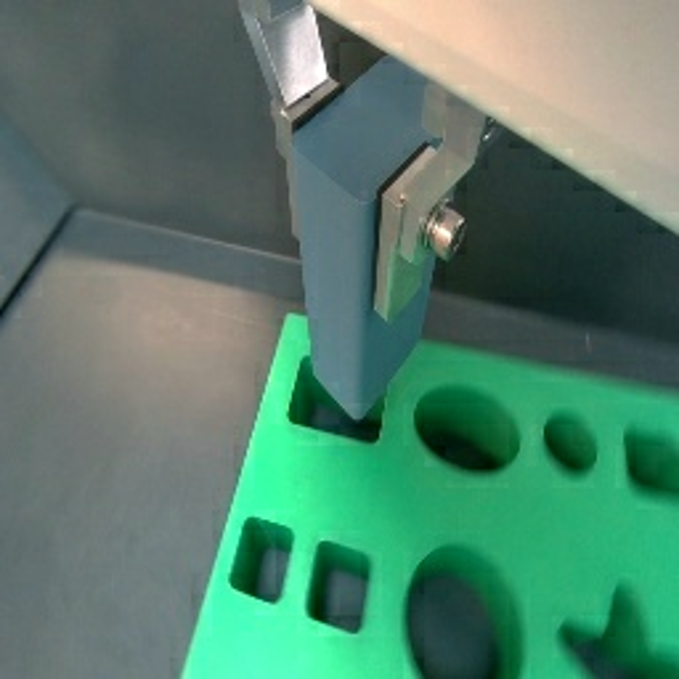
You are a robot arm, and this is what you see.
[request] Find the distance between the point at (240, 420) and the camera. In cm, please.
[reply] 28.8 cm
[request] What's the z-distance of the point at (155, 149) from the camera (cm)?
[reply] 33.1 cm
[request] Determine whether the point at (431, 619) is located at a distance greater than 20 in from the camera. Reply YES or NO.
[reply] NO
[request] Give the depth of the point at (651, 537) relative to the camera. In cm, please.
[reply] 19.1 cm
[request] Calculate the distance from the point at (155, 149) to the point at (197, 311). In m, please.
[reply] 0.104 m
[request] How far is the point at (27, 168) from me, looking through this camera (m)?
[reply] 0.369 m
